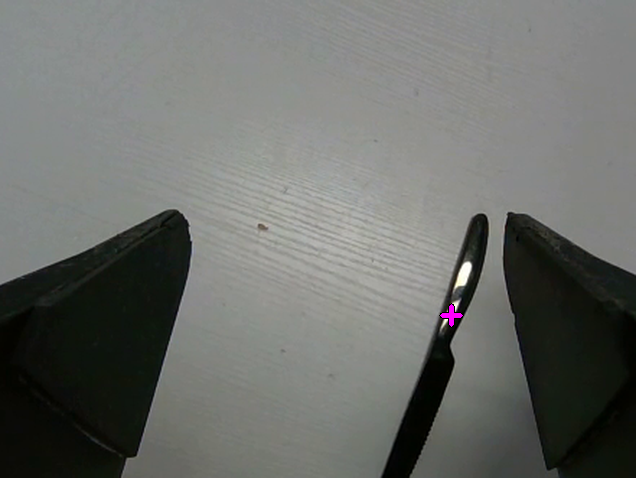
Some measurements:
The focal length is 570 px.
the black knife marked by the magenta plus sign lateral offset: 6.4 cm right
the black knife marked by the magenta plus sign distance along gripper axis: 8.1 cm
